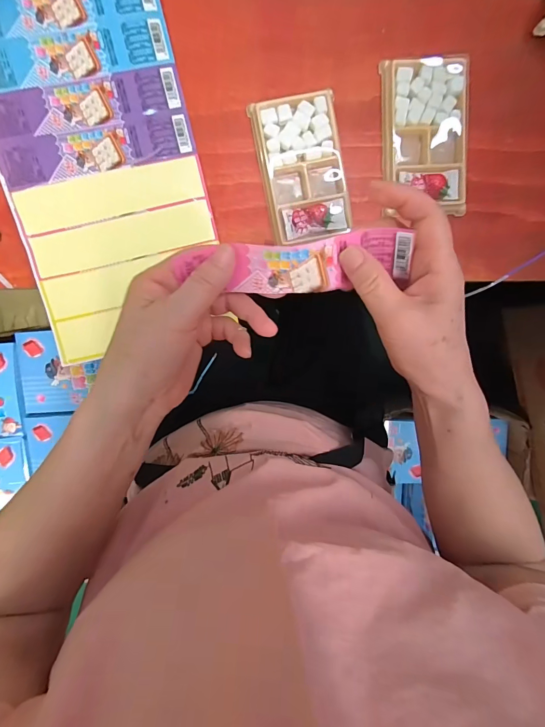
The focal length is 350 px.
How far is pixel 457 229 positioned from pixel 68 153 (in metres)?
0.374

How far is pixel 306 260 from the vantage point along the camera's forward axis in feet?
0.765

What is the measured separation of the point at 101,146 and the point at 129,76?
6.8cm

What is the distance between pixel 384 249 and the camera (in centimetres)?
24.3

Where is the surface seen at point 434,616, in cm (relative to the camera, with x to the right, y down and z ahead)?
(9.1, 14.3, 19.7)

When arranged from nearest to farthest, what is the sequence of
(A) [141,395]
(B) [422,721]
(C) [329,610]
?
(B) [422,721] < (C) [329,610] < (A) [141,395]

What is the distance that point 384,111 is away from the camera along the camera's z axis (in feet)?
1.070

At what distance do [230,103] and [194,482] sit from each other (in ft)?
1.146

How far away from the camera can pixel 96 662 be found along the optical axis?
0.562 feet

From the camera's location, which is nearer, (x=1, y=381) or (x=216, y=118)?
(x=216, y=118)

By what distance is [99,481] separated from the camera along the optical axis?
0.250 m

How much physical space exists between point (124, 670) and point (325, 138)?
1.323 ft

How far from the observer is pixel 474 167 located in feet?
1.123

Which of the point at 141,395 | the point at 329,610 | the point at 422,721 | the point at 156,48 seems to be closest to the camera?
the point at 422,721

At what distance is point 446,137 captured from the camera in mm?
326

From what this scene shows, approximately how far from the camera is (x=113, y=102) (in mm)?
316

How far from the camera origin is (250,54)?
32.3 centimetres

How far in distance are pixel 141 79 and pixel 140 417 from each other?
0.304 metres

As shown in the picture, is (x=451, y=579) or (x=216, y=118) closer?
(x=451, y=579)

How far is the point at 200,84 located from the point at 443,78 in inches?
8.78

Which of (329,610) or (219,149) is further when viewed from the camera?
(219,149)

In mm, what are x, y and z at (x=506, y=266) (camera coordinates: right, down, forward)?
(235, -97, 352)

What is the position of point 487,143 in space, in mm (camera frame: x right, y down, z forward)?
(207, -212, 338)
